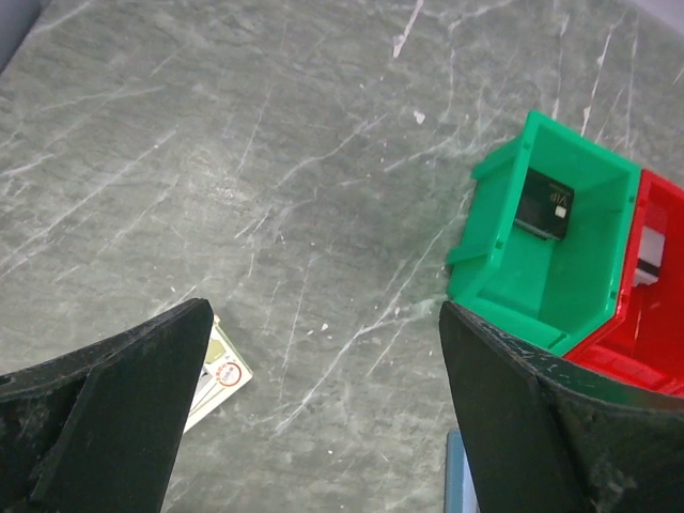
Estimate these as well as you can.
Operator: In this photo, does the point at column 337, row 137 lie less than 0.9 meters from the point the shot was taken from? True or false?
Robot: True.
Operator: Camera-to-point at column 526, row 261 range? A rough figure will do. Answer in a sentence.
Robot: The distance from the camera to the point at column 526, row 261 is 0.41 meters.
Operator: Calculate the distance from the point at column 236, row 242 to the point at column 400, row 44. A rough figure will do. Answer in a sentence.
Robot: The point at column 400, row 44 lies at a distance from the point at column 236, row 242 of about 0.26 meters.
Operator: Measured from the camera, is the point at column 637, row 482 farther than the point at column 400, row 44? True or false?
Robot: False.
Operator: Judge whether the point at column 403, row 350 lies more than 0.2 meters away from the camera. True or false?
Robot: True.
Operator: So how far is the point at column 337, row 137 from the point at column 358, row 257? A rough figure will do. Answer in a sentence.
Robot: The point at column 358, row 257 lies at a distance from the point at column 337, row 137 of about 0.11 meters.
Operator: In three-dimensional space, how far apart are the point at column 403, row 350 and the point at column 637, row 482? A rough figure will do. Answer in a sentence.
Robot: The straight-line distance between the point at column 403, row 350 and the point at column 637, row 482 is 0.32 meters.
